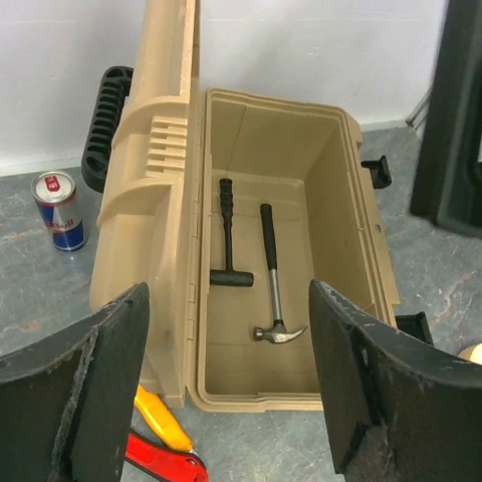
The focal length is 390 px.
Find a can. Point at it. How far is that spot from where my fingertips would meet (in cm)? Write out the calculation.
Where the fingertips would meet: at (228, 294), depth ≈ 14.9 cm
Can: at (52, 188), depth ≈ 49.3 cm
Forward = object depth - fingertip depth = 49.3 - 14.9 = 34.4 cm
Right of the fingertips ≈ -22.6 cm
Down from the fingertips ≈ -8.7 cm
Straight-line distance = sqrt(forward^2 + right^2 + down^2) = sqrt(34.4^2 + (-22.6)^2 + (-8.7)^2) = 42.1 cm
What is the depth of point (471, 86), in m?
0.402
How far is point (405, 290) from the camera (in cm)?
68.5
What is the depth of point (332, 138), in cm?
63.3
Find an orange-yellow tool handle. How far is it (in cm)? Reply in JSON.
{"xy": [151, 406], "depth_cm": 49.4}
